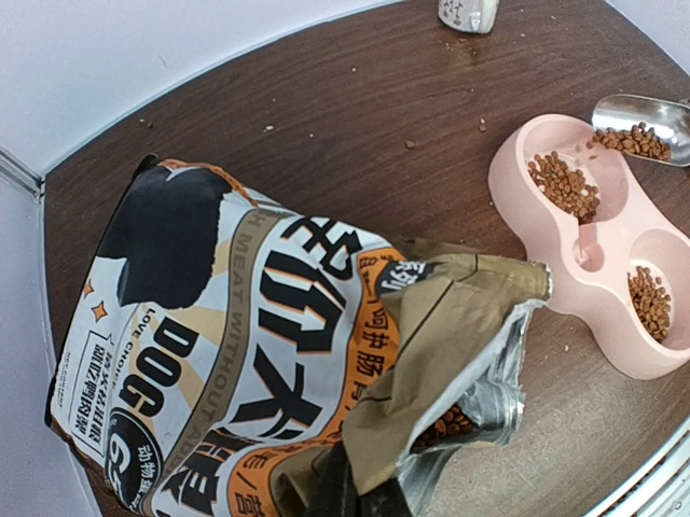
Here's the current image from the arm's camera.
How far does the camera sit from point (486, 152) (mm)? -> Estimated at 370 mm.
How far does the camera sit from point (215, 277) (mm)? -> Estimated at 159 mm.
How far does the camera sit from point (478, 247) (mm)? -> Estimated at 334 mm.
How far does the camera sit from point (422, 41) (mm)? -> Estimated at 441 mm.
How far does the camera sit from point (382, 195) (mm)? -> Estimated at 360 mm.
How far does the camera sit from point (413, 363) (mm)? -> Estimated at 97 mm.
